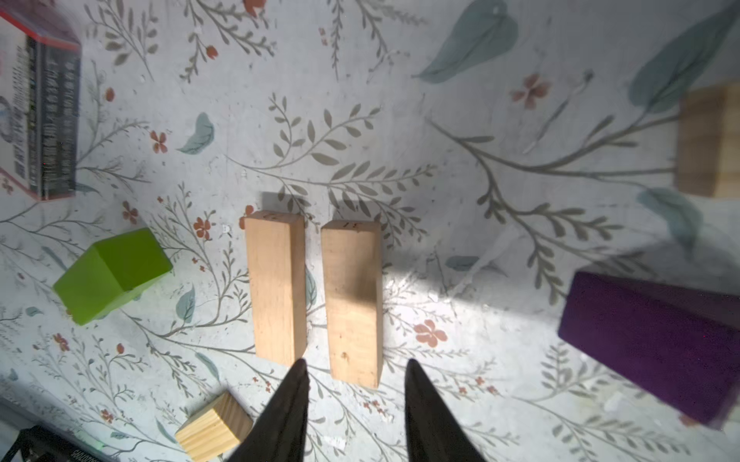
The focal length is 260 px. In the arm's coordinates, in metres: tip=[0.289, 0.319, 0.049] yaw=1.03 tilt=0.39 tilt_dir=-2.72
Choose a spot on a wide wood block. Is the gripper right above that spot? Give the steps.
Wide wood block: pixel (217, 429)
Spot straight below the gripper: (371, 331)
Gap right in the picture ≈ -0.105 m
Gap up in the picture ≈ -0.095 m
Picture right, in the arm's axes = (cos(yaw), sin(yaw)) = (cos(1.03), sin(1.03)) = (0.515, 0.857)
Picture up, in the arm's axes = (-sin(yaw), cos(yaw)) = (-0.857, 0.515)
Move = gap right * picture right + gap up * picture up = -0.105 * (0.515, 0.857) + (-0.095) * (-0.857, 0.515) = (0.027, -0.139) m
Goal = tip + move = (0.289, 0.319) + (0.027, -0.139) = (0.316, 0.180) m
Distance to move = sqrt(0.027^2 + (-0.139)^2) = 0.142 m
Lined up (within 0.02 m)? 0.142 >= 0.02, so no
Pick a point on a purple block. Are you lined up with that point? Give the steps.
Purple block: pixel (636, 324)
Spot straight below the gripper: (371, 331)
Gap right in the picture ≈ 0.090 m
Gap up in the picture ≈ 0.021 m
Picture right, in the arm's axes = (cos(yaw), sin(yaw)) = (cos(1.03), sin(1.03)) = (0.515, 0.857)
Picture up, in the arm's axes = (-sin(yaw), cos(yaw)) = (-0.857, 0.515)
Move = gap right * picture right + gap up * picture up = 0.090 * (0.515, 0.857) + 0.021 * (-0.857, 0.515) = (0.028, 0.088) m
Goal = tip + move = (0.289, 0.319) + (0.028, 0.088) = (0.317, 0.407) m
Distance to move = sqrt(0.028^2 + 0.088^2) = 0.092 m
Lined up (within 0.02 m)? 0.092 >= 0.02, so no
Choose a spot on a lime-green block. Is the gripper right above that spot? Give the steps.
Lime-green block: pixel (124, 262)
Spot straight below the gripper: (371, 331)
Gap right in the picture ≈ -0.141 m
Gap up in the picture ≈ 0.018 m
Picture right, in the arm's axes = (cos(yaw), sin(yaw)) = (cos(1.03), sin(1.03)) = (0.515, 0.857)
Picture up, in the arm's axes = (-sin(yaw), cos(yaw)) = (-0.857, 0.515)
Move = gap right * picture right + gap up * picture up = -0.141 * (0.515, 0.857) + 0.018 * (-0.857, 0.515) = (-0.088, -0.112) m
Goal = tip + move = (0.289, 0.319) + (-0.088, -0.112) = (0.201, 0.207) m
Distance to move = sqrt((-0.088)^2 + (-0.112)^2) = 0.142 m
Lined up (within 0.02 m)? 0.142 >= 0.02, so no
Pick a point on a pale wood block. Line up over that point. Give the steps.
Pale wood block: pixel (350, 239)
Spot straight below the gripper: (371, 331)
Gap right in the picture ≈ -0.009 m
Gap up in the picture ≈ 0.040 m
Picture right, in the arm's axes = (cos(yaw), sin(yaw)) = (cos(1.03), sin(1.03)) = (0.515, 0.857)
Picture up, in the arm's axes = (-sin(yaw), cos(yaw)) = (-0.857, 0.515)
Move = gap right * picture right + gap up * picture up = -0.009 * (0.515, 0.857) + 0.040 * (-0.857, 0.515) = (-0.039, 0.013) m
Goal = tip + move = (0.289, 0.319) + (-0.039, 0.013) = (0.250, 0.332) m
Distance to move = sqrt((-0.039)^2 + 0.013^2) = 0.041 m
Lined up to begin with (within 0.02 m)? 0.041 >= 0.02, so no
